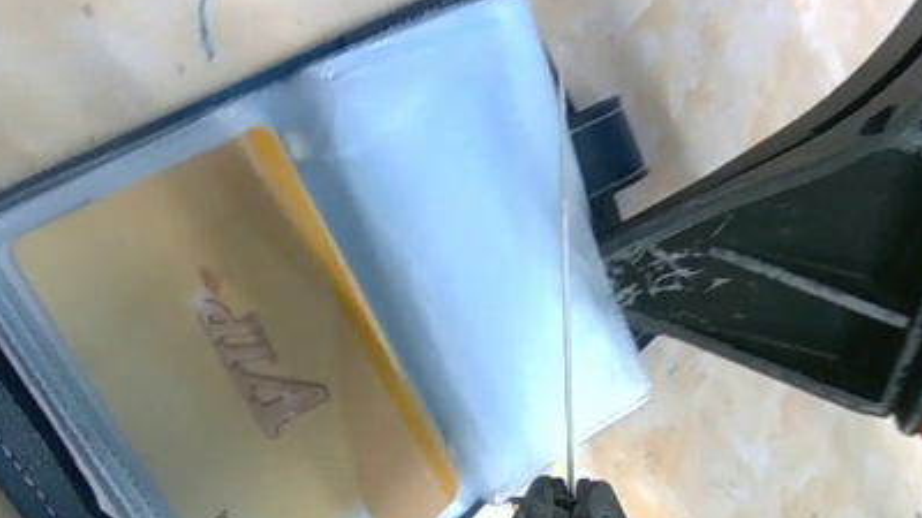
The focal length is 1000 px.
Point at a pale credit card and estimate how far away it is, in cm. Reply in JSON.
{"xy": [192, 284], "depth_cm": 18.5}
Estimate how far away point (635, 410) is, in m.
0.271
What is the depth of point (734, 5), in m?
0.319
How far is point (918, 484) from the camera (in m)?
0.384
